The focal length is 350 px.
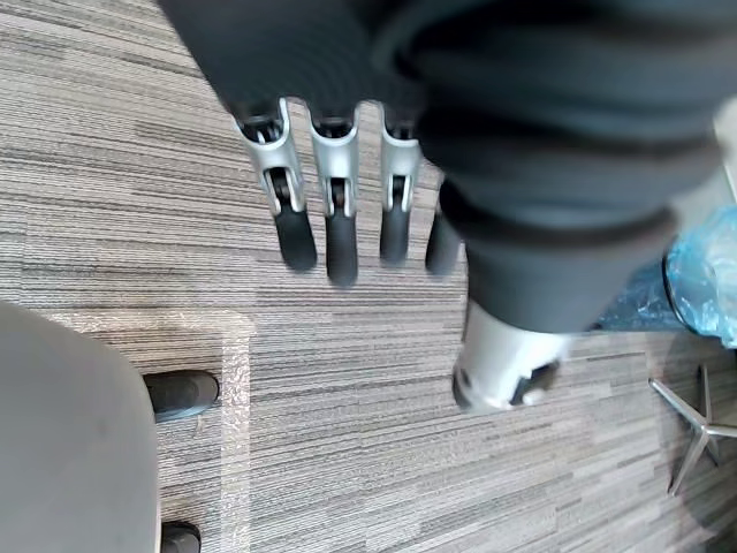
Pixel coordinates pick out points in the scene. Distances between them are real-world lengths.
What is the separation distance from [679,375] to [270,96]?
152.4cm

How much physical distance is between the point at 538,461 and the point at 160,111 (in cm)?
98.9

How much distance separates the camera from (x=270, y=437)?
531 mm

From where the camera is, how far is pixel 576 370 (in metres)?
0.898

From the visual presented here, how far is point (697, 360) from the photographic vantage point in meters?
1.228

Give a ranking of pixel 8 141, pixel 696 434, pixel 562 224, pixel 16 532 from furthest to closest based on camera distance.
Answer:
pixel 696 434
pixel 8 141
pixel 16 532
pixel 562 224

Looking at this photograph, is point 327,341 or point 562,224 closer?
point 562,224

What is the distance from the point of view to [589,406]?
0.899 metres

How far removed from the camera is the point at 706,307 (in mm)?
627

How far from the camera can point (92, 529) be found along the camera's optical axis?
0.153 meters

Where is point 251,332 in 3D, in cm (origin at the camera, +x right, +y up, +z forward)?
(-19.7, -6.9, 54.0)

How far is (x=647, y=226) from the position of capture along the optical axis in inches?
2.73

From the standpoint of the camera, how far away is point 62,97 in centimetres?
46.8

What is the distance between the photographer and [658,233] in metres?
0.071

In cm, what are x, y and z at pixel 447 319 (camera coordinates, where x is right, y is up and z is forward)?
(14.4, -6.6, 72.4)

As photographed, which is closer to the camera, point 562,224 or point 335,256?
point 562,224

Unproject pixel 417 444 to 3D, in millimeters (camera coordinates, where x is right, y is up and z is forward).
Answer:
(73, -290, 647)

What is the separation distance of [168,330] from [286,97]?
507 mm

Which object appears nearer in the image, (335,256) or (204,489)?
(335,256)

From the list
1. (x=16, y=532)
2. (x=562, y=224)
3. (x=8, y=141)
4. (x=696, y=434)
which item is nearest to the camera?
(x=562, y=224)

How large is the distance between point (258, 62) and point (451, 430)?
2.362 feet

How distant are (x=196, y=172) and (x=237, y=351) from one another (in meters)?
0.283

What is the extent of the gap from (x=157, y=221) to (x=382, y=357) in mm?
420
